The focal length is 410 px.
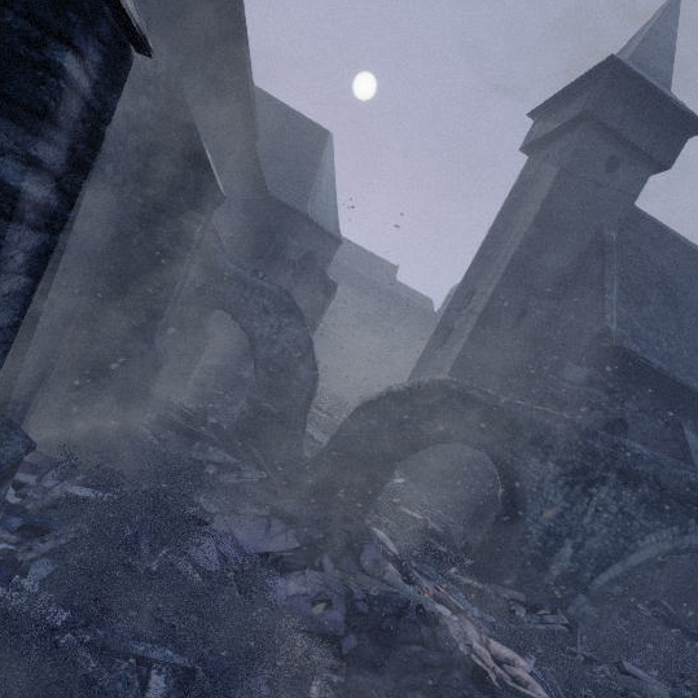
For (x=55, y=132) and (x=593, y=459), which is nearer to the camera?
(x=55, y=132)

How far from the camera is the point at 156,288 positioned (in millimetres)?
6363

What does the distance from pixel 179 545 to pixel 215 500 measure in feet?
5.19

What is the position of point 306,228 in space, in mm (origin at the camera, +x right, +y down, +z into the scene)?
(-2047, -5568, 19533)

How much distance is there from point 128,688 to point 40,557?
1953 mm

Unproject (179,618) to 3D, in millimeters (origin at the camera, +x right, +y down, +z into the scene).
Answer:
(-1921, 3047, 4443)

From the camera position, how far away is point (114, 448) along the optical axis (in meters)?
6.60

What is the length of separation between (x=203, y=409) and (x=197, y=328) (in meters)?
2.35

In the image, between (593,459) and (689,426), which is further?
(689,426)

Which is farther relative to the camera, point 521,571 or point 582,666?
point 521,571

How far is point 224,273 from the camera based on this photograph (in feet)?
30.1

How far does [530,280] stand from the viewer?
15.1m

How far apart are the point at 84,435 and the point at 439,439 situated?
659cm

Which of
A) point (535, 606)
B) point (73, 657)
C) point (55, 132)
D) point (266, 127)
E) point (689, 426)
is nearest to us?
point (55, 132)

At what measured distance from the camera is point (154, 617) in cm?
425

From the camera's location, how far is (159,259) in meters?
6.31

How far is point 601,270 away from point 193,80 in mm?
13248

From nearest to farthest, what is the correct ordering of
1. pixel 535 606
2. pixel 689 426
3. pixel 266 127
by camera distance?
pixel 535 606 < pixel 689 426 < pixel 266 127

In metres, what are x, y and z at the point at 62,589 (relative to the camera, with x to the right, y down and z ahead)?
(-3.07, 2.59, 4.16)

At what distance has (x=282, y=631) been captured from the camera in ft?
16.6

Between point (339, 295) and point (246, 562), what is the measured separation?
3225 cm

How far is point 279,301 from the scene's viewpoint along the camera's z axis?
367 inches

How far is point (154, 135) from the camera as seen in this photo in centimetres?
603
